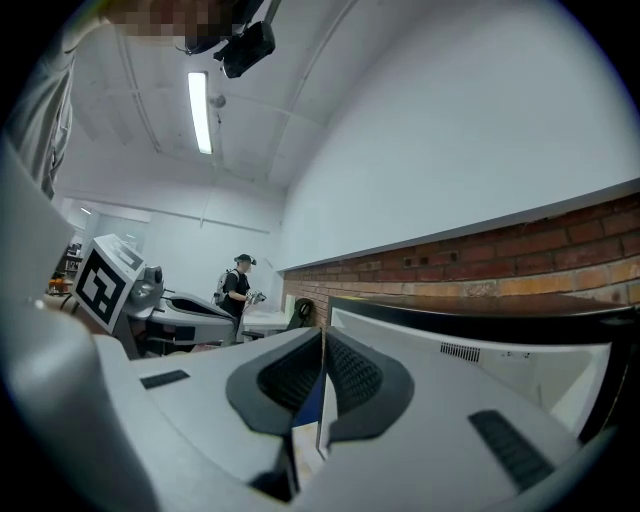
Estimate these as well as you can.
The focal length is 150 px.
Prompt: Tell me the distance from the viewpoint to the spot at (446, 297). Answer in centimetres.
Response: 42.7 centimetres

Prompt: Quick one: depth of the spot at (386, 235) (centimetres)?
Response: 57.0 centimetres

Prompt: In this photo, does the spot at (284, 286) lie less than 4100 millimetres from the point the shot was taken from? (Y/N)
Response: Y

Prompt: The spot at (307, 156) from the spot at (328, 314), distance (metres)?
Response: 2.326 metres

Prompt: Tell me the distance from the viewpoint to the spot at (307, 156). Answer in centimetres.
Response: 200.4 centimetres

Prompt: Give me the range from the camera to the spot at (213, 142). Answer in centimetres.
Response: 180.7 centimetres

